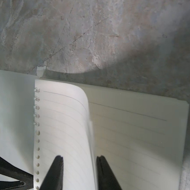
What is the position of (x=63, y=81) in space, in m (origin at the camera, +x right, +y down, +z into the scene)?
(-0.037, -0.015, 0.164)

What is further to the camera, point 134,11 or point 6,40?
point 6,40

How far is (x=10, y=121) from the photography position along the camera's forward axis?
233 mm

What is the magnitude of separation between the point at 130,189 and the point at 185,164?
4.8cm

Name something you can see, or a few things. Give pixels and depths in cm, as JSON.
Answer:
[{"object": "open notebook", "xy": [136, 132], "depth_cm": 12.8}]

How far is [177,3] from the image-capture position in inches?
4.09

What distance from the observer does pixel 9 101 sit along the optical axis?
0.232 meters

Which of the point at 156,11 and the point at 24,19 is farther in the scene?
the point at 24,19

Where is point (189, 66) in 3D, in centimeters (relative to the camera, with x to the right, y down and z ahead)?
(6.2, -1.8, 10.6)

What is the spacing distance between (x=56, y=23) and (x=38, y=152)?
153 mm

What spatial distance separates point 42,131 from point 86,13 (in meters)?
0.136

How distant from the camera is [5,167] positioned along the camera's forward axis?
0.175 m

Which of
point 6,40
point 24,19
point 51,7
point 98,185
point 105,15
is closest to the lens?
point 98,185

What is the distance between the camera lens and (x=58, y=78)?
167mm

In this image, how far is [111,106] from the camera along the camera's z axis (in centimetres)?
13.5

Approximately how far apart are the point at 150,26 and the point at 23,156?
23.0 centimetres

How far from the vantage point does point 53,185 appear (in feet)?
0.253

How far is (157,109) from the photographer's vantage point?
4.68 inches
